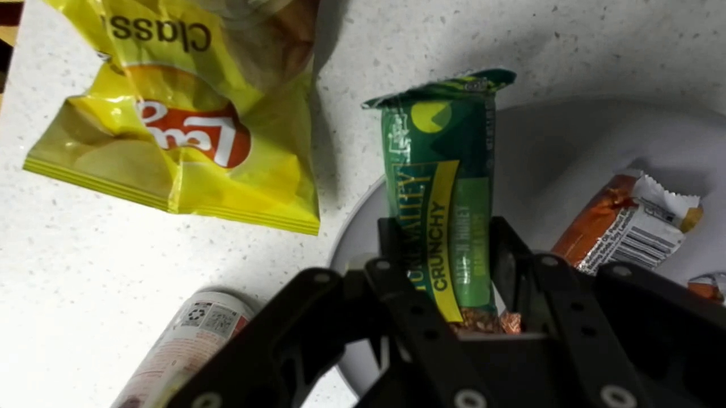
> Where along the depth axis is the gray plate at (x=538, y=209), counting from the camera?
The depth is 9 in.
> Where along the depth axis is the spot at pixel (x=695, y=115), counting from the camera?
The depth is 7 in.
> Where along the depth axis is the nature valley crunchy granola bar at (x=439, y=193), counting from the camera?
The depth is 6 in.
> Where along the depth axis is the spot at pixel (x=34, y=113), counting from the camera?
The depth is 9 in.
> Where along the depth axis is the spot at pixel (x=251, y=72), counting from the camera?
The depth is 6 in.
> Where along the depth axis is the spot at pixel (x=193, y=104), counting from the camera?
The depth is 6 in.
